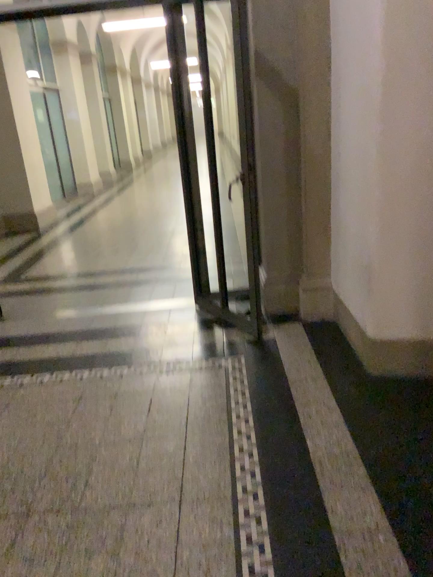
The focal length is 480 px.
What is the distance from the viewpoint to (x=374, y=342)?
2633 millimetres

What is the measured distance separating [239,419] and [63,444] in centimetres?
83

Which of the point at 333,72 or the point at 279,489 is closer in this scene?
the point at 279,489

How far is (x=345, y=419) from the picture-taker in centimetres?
222

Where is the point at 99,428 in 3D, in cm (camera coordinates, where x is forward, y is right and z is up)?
(233, -56, -71)

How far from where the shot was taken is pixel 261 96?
305 cm

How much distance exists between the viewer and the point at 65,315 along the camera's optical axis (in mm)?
3721

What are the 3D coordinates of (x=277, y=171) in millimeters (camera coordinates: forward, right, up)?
(3238, 417, 747)

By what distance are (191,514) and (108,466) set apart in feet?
1.56

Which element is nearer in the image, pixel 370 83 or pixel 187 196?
pixel 370 83

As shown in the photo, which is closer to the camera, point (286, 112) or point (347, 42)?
point (347, 42)

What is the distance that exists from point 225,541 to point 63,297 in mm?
2880

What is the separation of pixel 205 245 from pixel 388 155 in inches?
63.1

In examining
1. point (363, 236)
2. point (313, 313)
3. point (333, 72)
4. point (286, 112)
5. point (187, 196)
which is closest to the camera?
point (363, 236)

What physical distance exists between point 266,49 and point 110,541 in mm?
2726

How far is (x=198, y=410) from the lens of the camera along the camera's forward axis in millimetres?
2404

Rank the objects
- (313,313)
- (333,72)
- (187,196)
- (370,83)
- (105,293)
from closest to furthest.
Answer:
(370,83)
(333,72)
(313,313)
(187,196)
(105,293)

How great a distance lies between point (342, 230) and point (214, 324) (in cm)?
107

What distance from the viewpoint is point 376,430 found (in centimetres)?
212

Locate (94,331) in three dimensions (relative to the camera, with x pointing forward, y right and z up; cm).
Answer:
(341, -86, -35)

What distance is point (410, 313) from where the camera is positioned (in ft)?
7.99

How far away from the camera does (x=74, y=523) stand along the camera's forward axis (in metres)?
1.79

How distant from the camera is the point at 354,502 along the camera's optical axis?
1.75 meters
